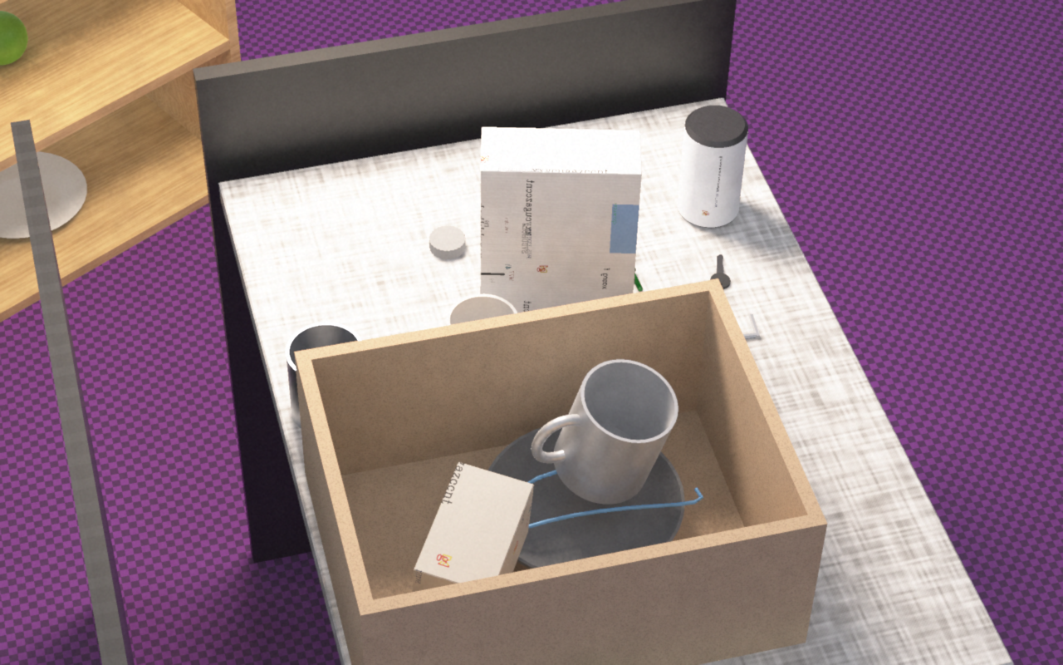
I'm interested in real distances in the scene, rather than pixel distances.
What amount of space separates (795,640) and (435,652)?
1.118ft

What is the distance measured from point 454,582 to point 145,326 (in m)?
1.425

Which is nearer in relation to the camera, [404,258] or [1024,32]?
[404,258]

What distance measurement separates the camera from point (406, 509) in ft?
6.773

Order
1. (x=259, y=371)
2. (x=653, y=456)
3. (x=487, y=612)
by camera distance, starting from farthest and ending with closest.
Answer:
(x=259, y=371) → (x=653, y=456) → (x=487, y=612)

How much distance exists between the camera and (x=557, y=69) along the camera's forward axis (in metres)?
2.416

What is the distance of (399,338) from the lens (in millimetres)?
1987

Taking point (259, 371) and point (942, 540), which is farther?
point (259, 371)

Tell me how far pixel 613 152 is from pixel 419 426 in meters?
0.319

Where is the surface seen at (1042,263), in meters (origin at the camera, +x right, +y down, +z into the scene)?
(0.768, -0.103, 3.300)

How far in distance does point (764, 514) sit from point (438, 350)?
331 mm

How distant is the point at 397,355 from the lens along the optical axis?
1.992 m

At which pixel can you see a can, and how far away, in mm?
(712, 165), 2272 mm

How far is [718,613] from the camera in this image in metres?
1.902

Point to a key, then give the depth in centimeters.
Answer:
(720, 273), 228.8 centimeters

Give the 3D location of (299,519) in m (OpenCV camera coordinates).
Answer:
(-0.301, 0.243, 2.846)

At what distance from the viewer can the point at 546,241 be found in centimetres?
213.8

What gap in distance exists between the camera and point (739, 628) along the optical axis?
192.6cm

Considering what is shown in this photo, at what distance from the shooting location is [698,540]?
72.14 inches
